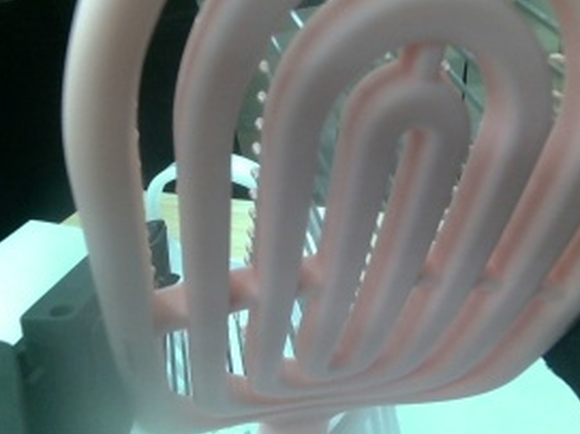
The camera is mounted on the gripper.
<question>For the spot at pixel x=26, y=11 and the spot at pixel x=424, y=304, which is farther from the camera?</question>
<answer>The spot at pixel x=26, y=11</answer>
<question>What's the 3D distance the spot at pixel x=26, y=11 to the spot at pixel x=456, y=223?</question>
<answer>159.3 centimeters</answer>
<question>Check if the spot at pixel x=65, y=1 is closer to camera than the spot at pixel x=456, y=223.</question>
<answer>Nope</answer>
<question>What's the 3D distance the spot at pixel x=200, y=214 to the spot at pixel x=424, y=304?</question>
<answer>3.9 centimeters</answer>
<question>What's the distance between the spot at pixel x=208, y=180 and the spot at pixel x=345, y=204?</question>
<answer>1.9 centimeters</answer>
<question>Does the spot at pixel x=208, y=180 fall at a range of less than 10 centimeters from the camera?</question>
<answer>Yep</answer>
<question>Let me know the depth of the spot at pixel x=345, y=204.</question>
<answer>6.6 centimeters</answer>
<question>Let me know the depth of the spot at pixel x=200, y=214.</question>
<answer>6.4 centimeters</answer>
